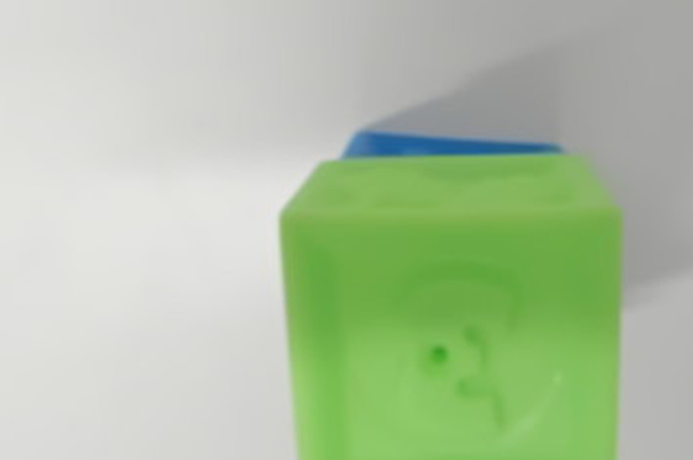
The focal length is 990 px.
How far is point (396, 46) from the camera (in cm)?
25.2
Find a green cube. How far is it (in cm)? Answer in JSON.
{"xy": [453, 289], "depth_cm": 16.5}
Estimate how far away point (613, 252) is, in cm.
16.2
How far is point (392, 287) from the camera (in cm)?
16.4
